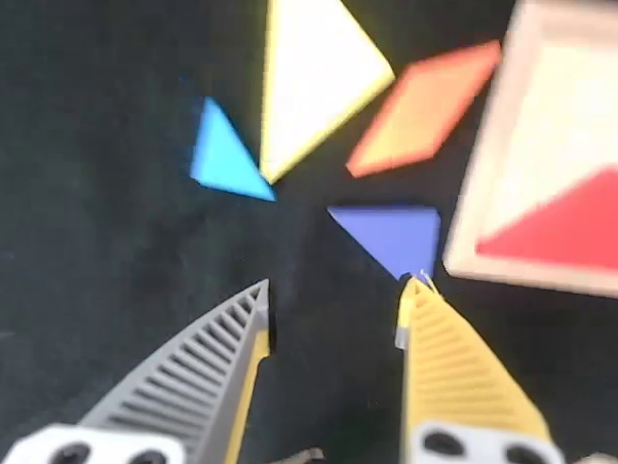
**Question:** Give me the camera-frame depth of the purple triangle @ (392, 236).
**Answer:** Somewhere near 21.5 centimetres.

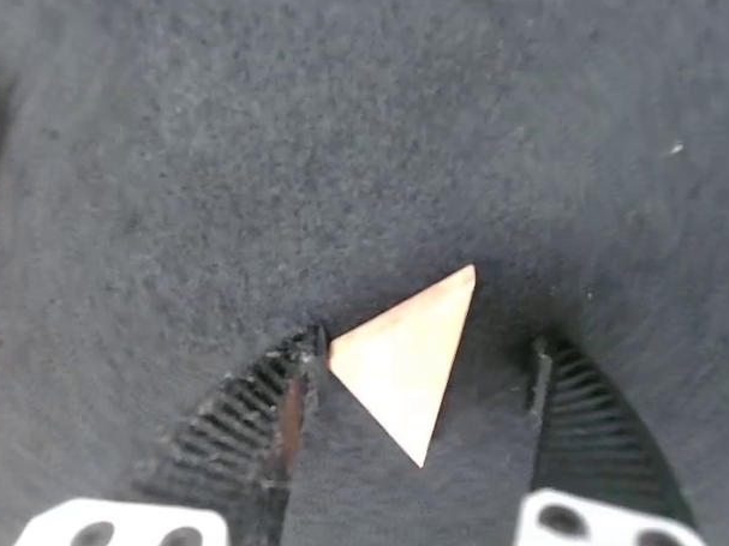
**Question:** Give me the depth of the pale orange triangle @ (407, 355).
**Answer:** Somewhere near 11.7 centimetres.

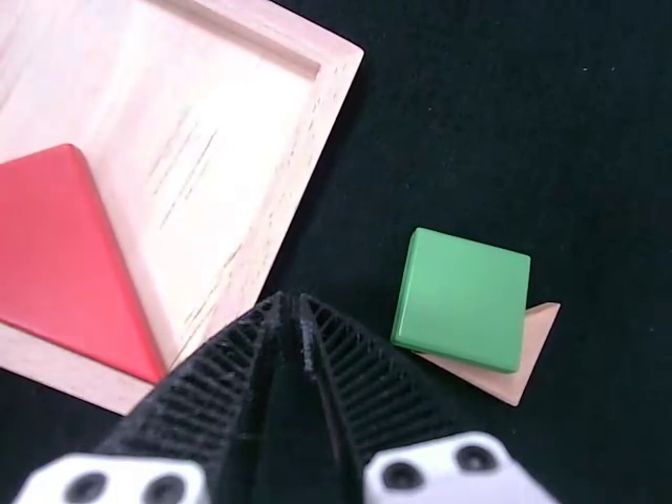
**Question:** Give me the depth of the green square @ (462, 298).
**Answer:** Somewhere near 13.5 centimetres.

